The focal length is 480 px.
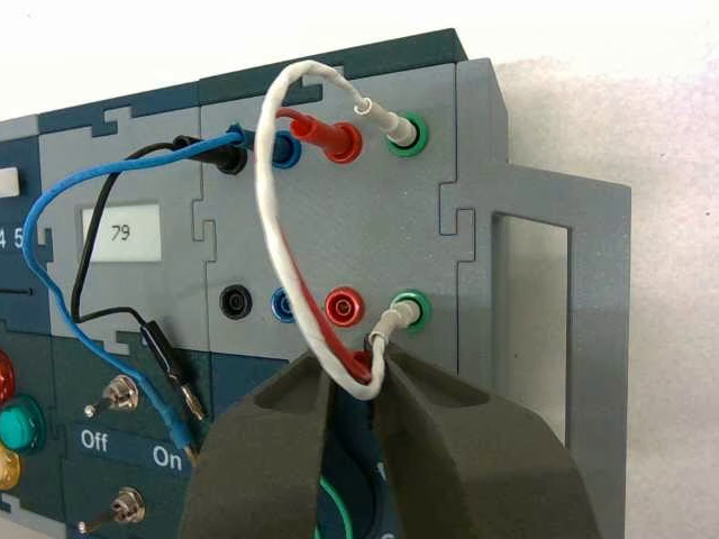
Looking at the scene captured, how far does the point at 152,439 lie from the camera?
208mm

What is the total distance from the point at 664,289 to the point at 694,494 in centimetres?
8.9

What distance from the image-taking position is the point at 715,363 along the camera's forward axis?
8.14 inches

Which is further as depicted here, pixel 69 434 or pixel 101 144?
pixel 69 434

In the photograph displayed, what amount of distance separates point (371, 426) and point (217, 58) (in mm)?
231

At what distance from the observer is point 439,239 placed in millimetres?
156

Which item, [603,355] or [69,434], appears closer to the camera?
[603,355]

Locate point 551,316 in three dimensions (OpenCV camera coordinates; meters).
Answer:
(0.087, 0.021, 0.225)

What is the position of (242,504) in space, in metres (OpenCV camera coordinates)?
(-0.017, 0.034, 0.068)

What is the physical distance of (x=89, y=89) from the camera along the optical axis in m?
0.320

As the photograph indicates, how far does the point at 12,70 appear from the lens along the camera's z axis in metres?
0.349

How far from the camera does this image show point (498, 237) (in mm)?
160

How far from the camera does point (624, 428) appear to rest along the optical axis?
0.465 feet

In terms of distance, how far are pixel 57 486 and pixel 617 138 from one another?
31.6 cm

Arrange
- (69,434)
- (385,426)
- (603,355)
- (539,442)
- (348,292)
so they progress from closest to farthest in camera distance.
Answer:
1. (539,442)
2. (385,426)
3. (603,355)
4. (348,292)
5. (69,434)

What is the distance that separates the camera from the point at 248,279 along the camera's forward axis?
0.183 m

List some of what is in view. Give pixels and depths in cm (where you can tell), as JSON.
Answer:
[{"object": "white wire", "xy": [271, 203]}, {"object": "blue wire", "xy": [56, 293]}, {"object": "red wire", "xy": [299, 285]}, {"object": "black wire", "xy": [90, 240]}, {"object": "toggle switches", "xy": [118, 394], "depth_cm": 20.7}]

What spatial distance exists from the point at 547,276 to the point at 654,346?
52 millimetres
